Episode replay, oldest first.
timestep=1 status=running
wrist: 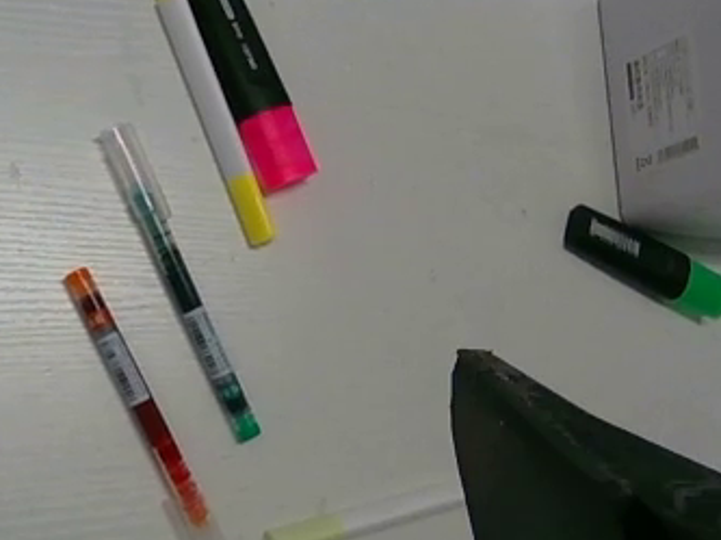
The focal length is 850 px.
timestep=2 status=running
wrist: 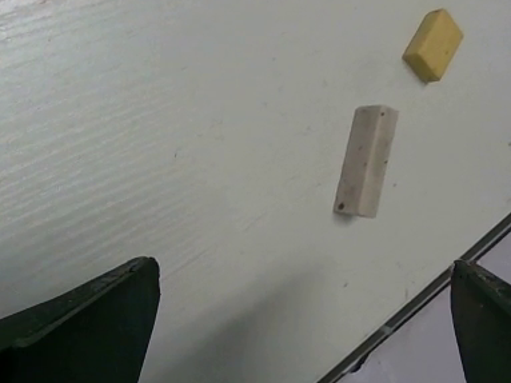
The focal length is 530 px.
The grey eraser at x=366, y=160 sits 11.3 cm from the gripper's fingertips.
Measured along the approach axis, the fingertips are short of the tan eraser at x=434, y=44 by 16.3 cm.
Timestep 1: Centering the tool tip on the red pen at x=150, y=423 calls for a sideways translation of 3.1 cm to the left.
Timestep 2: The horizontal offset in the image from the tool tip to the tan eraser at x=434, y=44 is 6.4 cm to the right.
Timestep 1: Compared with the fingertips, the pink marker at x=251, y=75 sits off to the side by 0.9 cm to the right.
